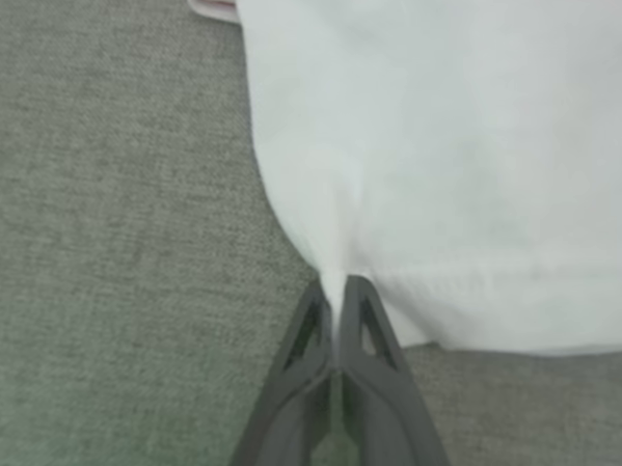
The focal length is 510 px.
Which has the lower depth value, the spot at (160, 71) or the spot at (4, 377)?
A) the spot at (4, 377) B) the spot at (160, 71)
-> A) the spot at (4, 377)
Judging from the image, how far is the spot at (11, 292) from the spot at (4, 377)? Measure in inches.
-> 0.6in
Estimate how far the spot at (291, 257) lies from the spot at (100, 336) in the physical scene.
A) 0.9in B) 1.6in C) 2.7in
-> B) 1.6in
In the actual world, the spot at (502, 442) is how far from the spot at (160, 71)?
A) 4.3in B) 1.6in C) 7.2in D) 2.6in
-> A) 4.3in
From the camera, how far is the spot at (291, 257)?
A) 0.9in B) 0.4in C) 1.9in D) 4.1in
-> D) 4.1in
